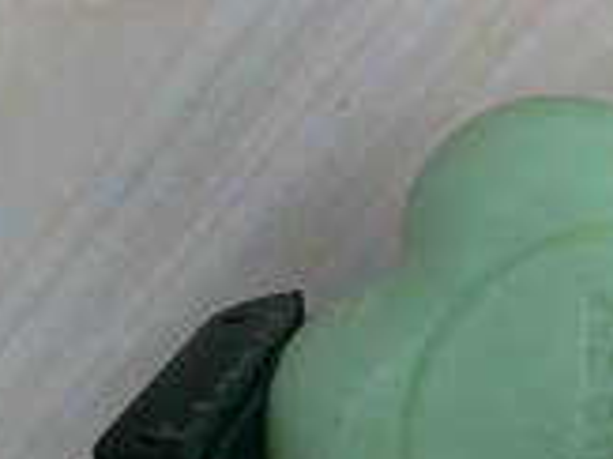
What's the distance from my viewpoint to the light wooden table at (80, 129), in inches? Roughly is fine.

6 inches

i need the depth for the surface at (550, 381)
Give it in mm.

66 millimeters

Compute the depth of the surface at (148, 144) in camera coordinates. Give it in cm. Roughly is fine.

15 centimeters

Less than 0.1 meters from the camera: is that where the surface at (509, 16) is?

no

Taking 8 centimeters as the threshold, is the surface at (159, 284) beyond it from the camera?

yes

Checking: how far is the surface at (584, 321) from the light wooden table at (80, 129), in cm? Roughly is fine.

11 centimeters

